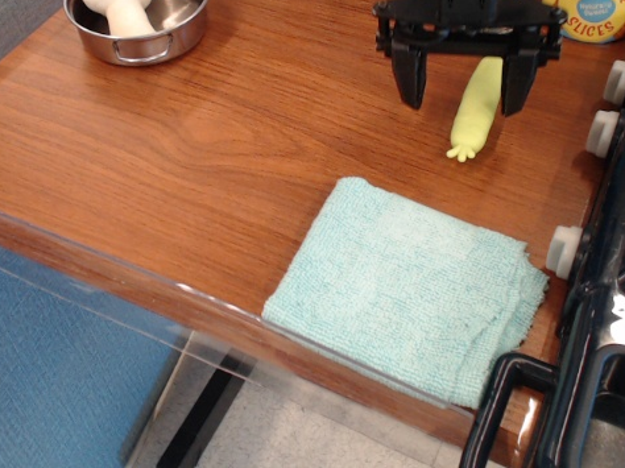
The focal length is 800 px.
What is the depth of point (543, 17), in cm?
42.3
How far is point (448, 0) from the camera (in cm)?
41.9
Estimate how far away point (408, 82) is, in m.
0.464
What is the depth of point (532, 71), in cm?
43.7
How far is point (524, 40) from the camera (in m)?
0.433
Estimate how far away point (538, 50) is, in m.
0.428
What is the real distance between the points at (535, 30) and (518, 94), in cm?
3.8
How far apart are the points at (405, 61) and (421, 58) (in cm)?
2.2
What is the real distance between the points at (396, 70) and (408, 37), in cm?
2.2
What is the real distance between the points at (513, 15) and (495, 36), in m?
0.020
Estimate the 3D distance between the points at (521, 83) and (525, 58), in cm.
1.8
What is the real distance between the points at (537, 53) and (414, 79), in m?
0.071
